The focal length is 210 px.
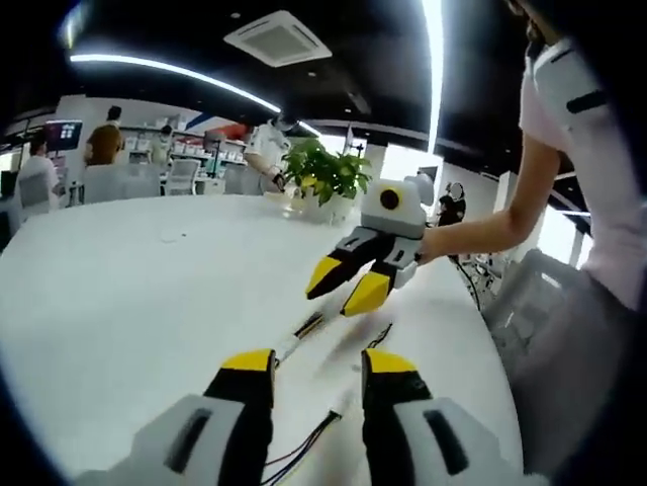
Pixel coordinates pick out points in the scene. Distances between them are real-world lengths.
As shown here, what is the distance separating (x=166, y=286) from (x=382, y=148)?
6150 mm

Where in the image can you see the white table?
(131, 304)

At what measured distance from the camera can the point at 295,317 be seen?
0.223 meters

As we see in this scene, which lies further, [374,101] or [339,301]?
[374,101]

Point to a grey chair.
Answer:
[526,294]

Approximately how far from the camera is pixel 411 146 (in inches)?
192.11

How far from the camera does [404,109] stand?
3384 mm

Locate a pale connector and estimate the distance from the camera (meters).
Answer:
(294, 344), 0.178 meters

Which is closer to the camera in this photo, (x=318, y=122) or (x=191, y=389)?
(x=191, y=389)

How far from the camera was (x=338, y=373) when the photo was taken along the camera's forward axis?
0.517ft

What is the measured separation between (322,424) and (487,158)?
19.077ft

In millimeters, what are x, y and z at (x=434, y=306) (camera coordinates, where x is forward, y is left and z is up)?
(315, -187, -91)

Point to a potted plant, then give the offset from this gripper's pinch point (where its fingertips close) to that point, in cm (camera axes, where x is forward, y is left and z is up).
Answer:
(324, 177), offset (63.8, -0.8, 32.5)

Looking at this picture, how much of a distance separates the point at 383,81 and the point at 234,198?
335.7 centimetres

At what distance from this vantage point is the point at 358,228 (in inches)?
10.10

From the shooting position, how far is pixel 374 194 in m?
0.230

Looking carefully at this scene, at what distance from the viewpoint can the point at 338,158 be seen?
762 mm

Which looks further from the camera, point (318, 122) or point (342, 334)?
point (318, 122)

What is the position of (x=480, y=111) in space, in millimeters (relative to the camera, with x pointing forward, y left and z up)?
(2224, -2647, 2336)

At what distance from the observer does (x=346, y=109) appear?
4.162 m

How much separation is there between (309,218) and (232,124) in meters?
6.039
